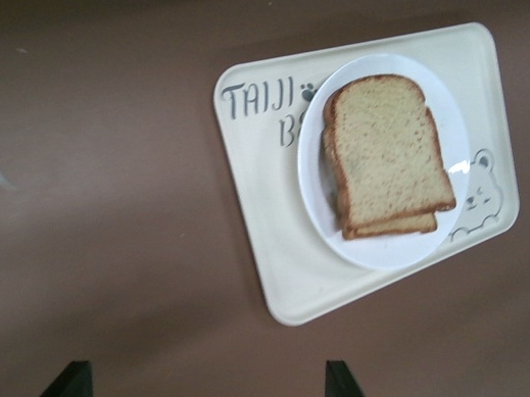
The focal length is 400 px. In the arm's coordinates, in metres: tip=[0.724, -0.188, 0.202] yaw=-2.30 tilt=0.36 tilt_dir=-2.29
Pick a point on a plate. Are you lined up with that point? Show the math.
Plate: at (398, 251)
Spot straight below the gripper: (142, 271)
Error right in the picture: about 0.292 m
Error up in the picture: about -0.003 m
Picture right, in the arm's axes = (cos(yaw), sin(yaw)) = (cos(-2.30), sin(-2.30)) = (-0.666, -0.746)
Picture up, in the arm's axes = (-sin(yaw), cos(yaw)) = (0.746, -0.666)
Move = error right * picture right + error up * picture up = 0.292 * (-0.666, -0.746) + (-0.003) * (0.746, -0.666) = (-0.197, -0.216) m
Goal = tip + move = (0.724, -0.188) + (-0.197, -0.216) = (0.527, -0.404) m
Length of the move = sqrt((-0.197)^2 + (-0.216)^2) = 0.292 m
Lined up (within 0.02 m)? 0.292 >= 0.02, so no
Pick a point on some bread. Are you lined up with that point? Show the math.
Bread: at (380, 136)
Spot straight below the gripper: (142, 271)
Error right in the picture: about 0.226 m
Error up in the picture: about 0.122 m
Picture right, in the arm's axes = (cos(yaw), sin(yaw)) = (cos(-2.30), sin(-2.30)) = (-0.666, -0.746)
Picture up, in the arm's axes = (-sin(yaw), cos(yaw)) = (0.746, -0.666)
Move = error right * picture right + error up * picture up = 0.226 * (-0.666, -0.746) + 0.122 * (0.746, -0.666) = (-0.060, -0.250) m
Goal = tip + move = (0.724, -0.188) + (-0.060, -0.250) = (0.664, -0.438) m
Length of the move = sqrt((-0.060)^2 + (-0.250)^2) = 0.257 m
Lined up (within 0.02 m)? 0.257 >= 0.02, so no
